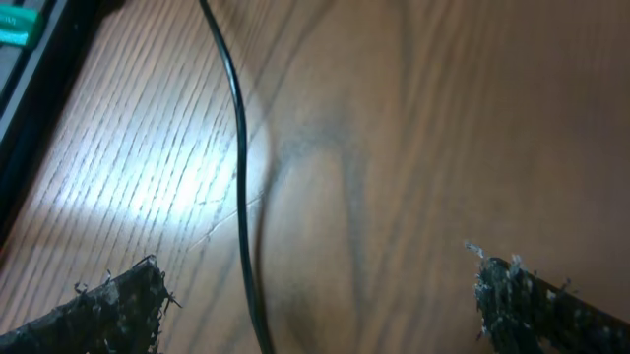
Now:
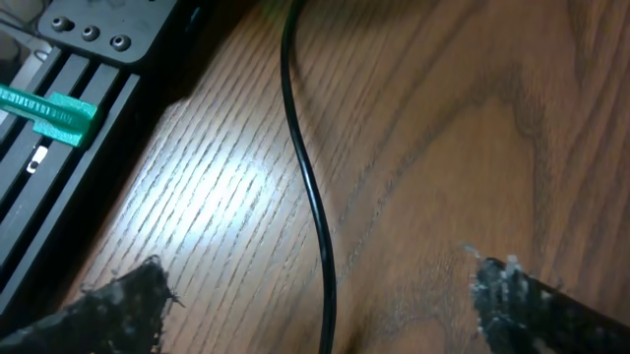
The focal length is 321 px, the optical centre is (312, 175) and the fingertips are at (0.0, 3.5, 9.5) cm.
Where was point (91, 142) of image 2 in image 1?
[36, 42]
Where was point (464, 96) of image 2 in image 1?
out of view
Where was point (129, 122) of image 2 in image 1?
[68, 30]
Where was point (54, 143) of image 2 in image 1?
[5, 47]
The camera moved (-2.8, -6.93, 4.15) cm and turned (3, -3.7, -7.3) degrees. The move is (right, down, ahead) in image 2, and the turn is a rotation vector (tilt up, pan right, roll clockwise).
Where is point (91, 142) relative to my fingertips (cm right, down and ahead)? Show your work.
Same point in image 1: (36, 42)
Lens distortion: small
Without the rotation = (36, 42) rotated by (-3, 3.7, 7.3) degrees = (92, 37)
Parallax in y = 37 - 142 = -105 px
Pixels from centre = 37 - 175 = -138 px
Depth = (focal length * move down - pixels from centre * move ahead) / parallax = (321 * (-6.93) - (-138) * 4.15) / (-105) = (-2224.53 - (-572.7)) / (-105) = -1651.83 / (-105) = 15.7 cm
Right of the camera ~ -11.0 cm
Down from the camera ~ -1.7 cm
From the fingertips = (right, down, depth) - fingertips = (-11.0, -1.7, 15.7) - (0.0, 3.5, 9.5) = (-11.0, -5.2, 6.2) cm
Between the fingers? no
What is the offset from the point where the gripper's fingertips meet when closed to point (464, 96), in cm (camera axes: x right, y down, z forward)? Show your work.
Same point in image 1: out of view, so can't triangulate
Depth ~ 16.2 cm
Right of the camera = (x - centre x) * depth / focal length = (464 - 312) * 16.2 / 321 = 7.7 cm
Down from the camera = (y - centre y) * depth / focal length = (96 - 175) * 16.2 / 321 = -4.0 cm
From the fingertips = (right, down, depth) - fingertips = (7.7, -4.0, 16.2) - (0.0, 3.5, 9.5) = (7.7, -7.5, 6.7) cm
Between the fingers? no
